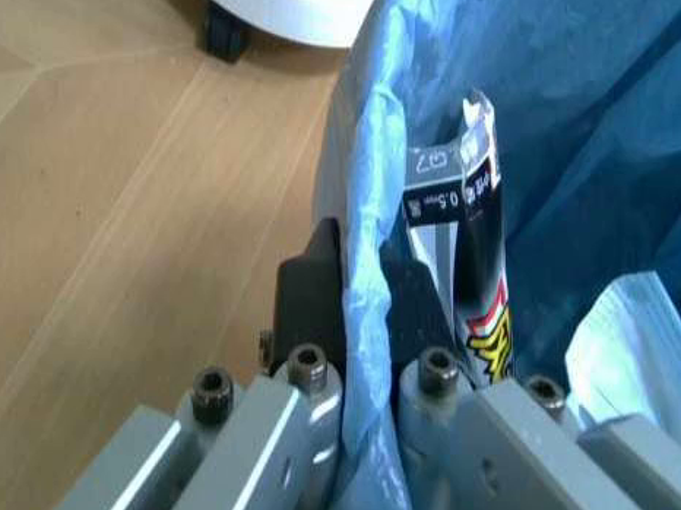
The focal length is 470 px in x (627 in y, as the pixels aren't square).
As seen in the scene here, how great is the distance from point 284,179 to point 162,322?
0.176 m

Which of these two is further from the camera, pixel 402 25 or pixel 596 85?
pixel 596 85

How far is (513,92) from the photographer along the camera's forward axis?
0.653 feet

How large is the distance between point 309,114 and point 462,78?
15.64 inches

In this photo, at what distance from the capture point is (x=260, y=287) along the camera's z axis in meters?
0.464

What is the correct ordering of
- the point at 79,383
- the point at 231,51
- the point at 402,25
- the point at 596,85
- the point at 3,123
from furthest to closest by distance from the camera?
the point at 231,51, the point at 3,123, the point at 79,383, the point at 596,85, the point at 402,25

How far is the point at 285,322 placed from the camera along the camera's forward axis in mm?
106

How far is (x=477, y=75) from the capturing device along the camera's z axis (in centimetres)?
18.8

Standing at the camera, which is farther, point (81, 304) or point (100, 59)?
point (100, 59)

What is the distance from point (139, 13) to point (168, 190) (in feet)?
0.647

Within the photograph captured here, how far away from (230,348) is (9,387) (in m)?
0.183

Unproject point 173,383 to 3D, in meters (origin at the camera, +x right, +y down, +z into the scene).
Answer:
(-0.148, 0.085, 0.408)

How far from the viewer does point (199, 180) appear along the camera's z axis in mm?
490

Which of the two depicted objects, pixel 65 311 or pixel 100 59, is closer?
pixel 65 311

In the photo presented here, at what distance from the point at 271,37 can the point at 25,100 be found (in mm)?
285

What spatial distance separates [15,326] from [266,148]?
279mm

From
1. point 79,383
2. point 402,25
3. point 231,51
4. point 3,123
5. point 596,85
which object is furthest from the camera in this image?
point 231,51

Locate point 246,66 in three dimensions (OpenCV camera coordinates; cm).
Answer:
(-11.5, -17.2, 56.4)

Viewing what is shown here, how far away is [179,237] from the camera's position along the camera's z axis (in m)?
0.459

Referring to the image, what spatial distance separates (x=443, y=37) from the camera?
15.5 centimetres

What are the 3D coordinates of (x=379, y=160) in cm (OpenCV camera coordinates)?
(0.9, -1.7, 11.2)

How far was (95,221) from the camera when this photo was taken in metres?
0.441

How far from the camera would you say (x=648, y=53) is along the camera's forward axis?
193 mm
